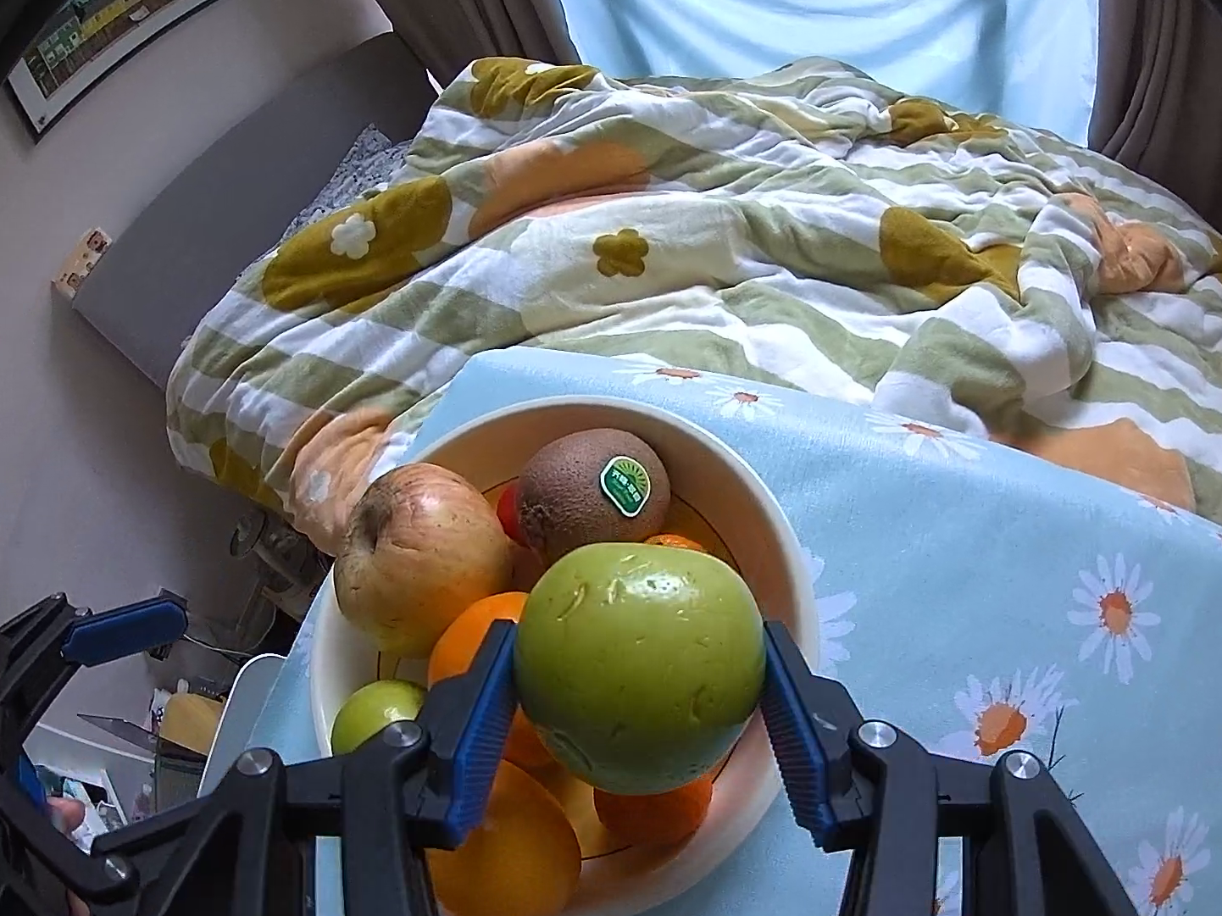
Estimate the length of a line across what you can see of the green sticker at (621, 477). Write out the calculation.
True span: about 1.9 cm
Endpoints: (607, 461), (645, 506)
Apparent span = sqrt((645 - 607)^2 + (506 - 461)^2) = 59 px
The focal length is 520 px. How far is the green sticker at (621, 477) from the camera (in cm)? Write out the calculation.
Distance = focal length * true span / apparent span = 520 * 1.9 / 59 = 16.7 cm
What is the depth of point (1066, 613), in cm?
15.0
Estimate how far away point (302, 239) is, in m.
0.623
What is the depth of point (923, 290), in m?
0.459
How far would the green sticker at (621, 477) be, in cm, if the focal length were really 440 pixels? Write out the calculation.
Distance = focal length * true span / apparent span = 440 * 1.9 / 59 = 14.2 cm
